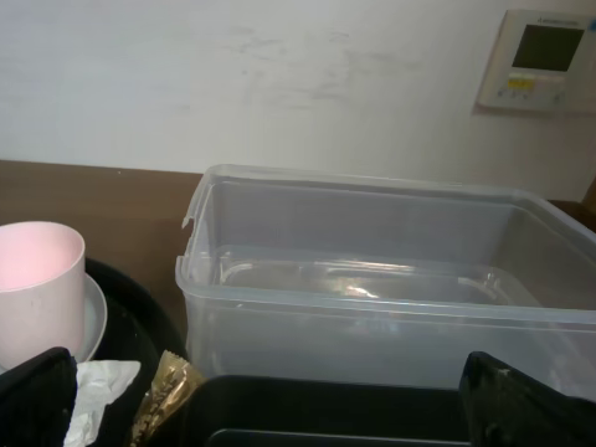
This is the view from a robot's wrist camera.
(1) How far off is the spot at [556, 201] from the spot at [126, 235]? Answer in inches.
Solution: 26.7 inches
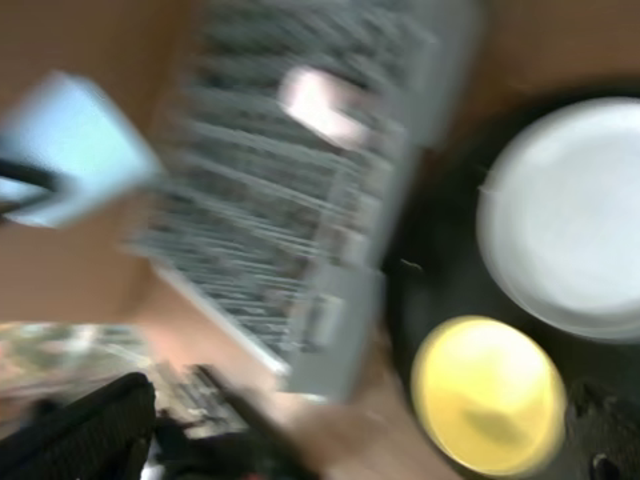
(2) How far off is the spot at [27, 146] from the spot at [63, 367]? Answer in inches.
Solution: 100.0 inches
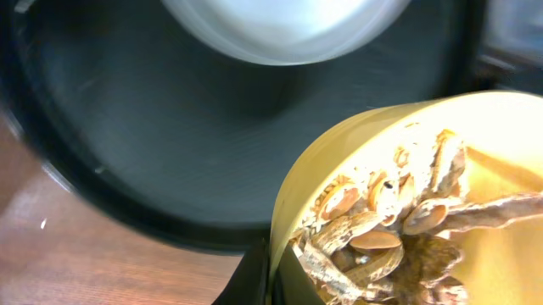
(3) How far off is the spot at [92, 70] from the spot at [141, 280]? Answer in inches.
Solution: 7.4 inches
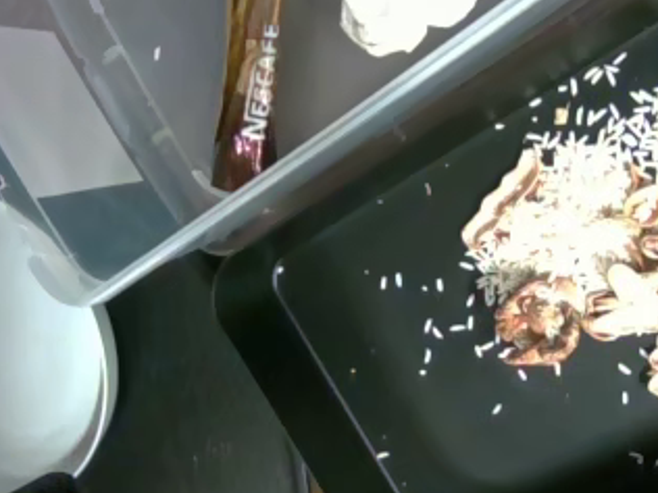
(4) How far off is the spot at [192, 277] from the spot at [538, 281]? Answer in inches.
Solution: 7.0 inches
